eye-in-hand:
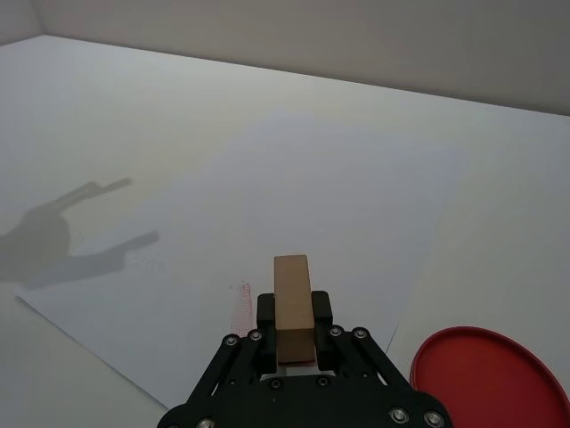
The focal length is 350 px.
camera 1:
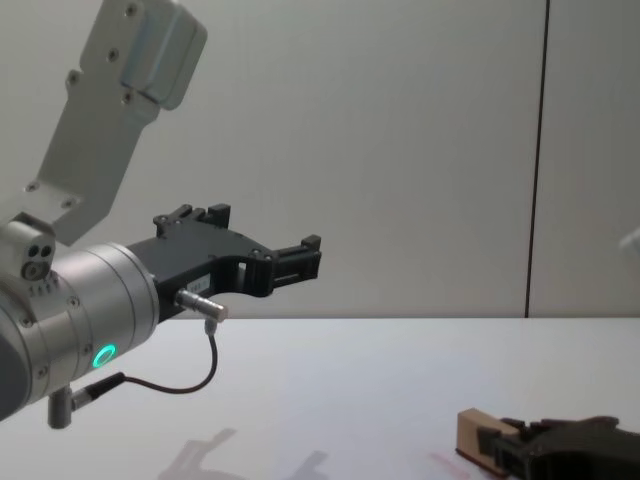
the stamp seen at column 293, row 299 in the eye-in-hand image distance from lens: 17cm
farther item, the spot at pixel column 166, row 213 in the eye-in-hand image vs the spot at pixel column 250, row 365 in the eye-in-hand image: The spot at pixel column 166, row 213 in the eye-in-hand image
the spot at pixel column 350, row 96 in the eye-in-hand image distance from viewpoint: 41cm
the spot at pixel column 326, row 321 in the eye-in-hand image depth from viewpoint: 16cm
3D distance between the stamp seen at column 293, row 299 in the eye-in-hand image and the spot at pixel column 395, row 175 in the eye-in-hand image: 17cm
